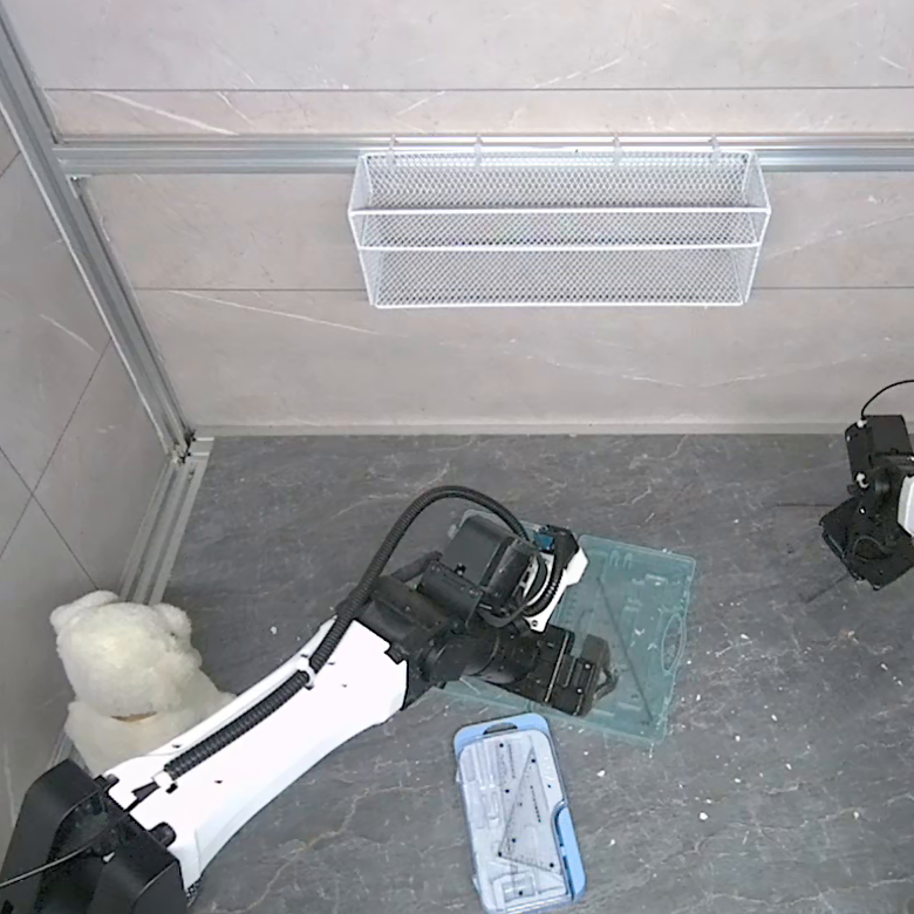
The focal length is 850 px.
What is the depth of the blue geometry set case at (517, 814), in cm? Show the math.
Edges: (462, 822), (572, 807)
Physical size ≈ 11.4 cm
Size in pixels = √((572 - 462)² + (822 - 807)²) = 111 px
Depth = focal length × physical size / size in pixels = 850 × 11.4 / 111 = 87.3 cm
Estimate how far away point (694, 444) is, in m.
1.226
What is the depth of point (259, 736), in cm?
48.8
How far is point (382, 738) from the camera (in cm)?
93.9
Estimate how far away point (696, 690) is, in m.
0.973
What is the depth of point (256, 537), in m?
1.120
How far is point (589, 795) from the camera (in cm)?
89.9
